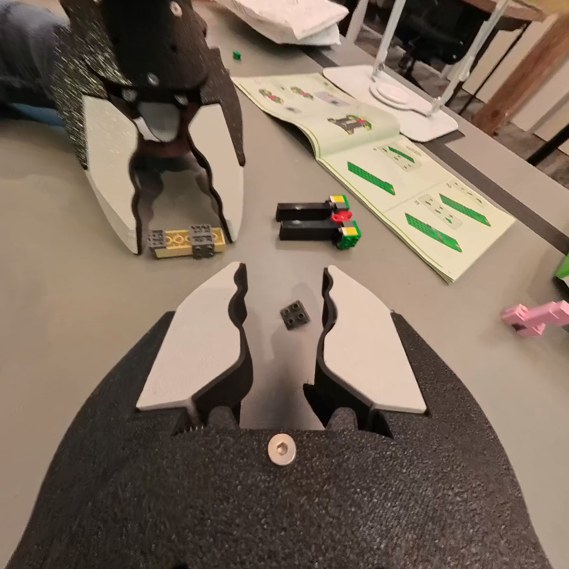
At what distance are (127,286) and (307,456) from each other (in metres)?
0.16

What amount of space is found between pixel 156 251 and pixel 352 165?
242 millimetres

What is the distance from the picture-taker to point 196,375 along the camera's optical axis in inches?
2.69

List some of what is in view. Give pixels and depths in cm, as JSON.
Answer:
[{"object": "open instruction booklet", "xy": [369, 154], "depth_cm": 31.2}, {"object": "brick", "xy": [177, 239], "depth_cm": 17.3}]

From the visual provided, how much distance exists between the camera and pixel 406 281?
21.8 cm

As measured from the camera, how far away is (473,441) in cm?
5.5

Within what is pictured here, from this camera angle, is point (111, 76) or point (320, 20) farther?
point (320, 20)

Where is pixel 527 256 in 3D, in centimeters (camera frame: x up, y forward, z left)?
(3.3, 27.6, -28.1)

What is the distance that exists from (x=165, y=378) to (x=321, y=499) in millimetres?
49

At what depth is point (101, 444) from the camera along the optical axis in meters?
0.05

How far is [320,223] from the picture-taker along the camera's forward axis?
0.20 metres

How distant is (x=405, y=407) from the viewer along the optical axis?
0.06 meters

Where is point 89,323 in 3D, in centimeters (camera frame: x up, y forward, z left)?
(-2.4, 14.5, 11.8)

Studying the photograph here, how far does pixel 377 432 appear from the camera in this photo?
0.209ft

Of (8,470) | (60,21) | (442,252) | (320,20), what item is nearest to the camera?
(8,470)

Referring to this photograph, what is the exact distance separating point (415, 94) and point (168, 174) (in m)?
0.49

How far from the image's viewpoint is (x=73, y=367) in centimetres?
13.2

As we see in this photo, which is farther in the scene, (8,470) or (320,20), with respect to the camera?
(320,20)
